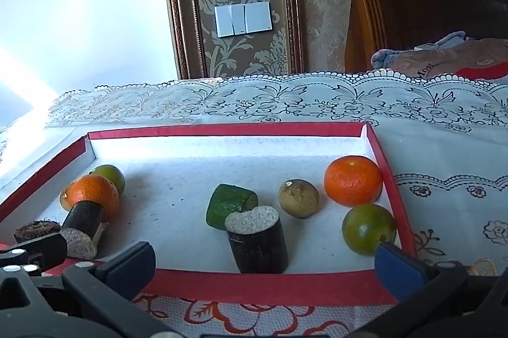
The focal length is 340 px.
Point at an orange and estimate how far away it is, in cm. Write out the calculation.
Position in the image: (353, 179)
Endpoints: (324, 181), (382, 181)
Size in pixels = 382 - 324 = 58 px
Actual size ≈ 4.3 cm
Distance from the camera = focal length * actual size / size in pixels = 340 * 4.3 / 58 = 25.2 cm
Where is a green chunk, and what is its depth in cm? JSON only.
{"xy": [228, 200], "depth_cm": 22.1}
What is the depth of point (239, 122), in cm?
42.4
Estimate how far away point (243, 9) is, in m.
0.882
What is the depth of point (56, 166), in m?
0.304
